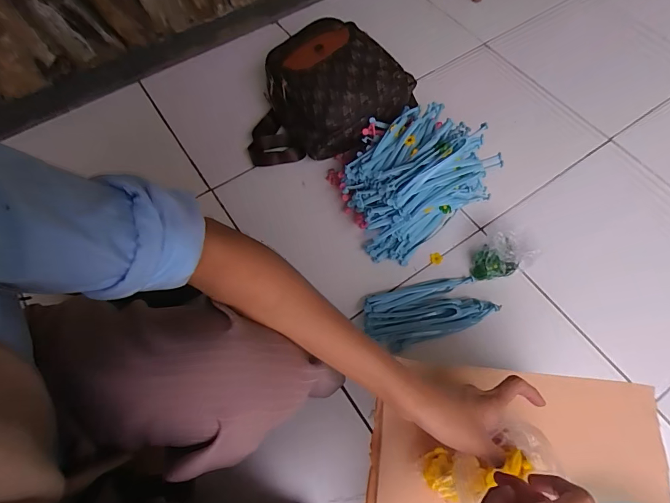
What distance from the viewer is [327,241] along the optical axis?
2.540 feet

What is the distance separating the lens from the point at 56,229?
208 millimetres

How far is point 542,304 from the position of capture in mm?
683

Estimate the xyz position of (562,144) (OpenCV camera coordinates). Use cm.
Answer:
(50.1, -23.7, 84.4)

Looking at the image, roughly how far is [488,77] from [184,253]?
89.0 cm

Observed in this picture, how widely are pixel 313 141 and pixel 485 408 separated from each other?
59.2 cm

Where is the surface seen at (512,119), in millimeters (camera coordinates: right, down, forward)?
(411, -305, 886)

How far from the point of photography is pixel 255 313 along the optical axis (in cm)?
30.5

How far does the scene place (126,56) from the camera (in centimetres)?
84.7

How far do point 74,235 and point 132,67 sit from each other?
83.2cm

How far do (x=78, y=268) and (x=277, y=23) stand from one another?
98.8 centimetres

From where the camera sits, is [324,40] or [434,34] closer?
[324,40]

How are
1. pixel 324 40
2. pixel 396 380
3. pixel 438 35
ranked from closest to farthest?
1. pixel 396 380
2. pixel 324 40
3. pixel 438 35

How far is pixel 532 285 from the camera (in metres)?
0.692

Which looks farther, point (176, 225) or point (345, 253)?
point (345, 253)

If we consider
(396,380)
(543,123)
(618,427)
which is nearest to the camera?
(396,380)

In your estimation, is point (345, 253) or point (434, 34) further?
point (434, 34)

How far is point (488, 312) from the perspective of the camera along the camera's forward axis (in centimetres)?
66.6

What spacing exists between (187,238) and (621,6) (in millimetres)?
1342

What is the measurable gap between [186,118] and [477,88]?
2.280 feet

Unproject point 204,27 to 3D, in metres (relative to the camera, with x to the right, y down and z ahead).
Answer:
(-0.311, -0.535, 0.916)

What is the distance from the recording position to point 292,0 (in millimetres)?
992

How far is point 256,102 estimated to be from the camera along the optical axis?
0.919 m
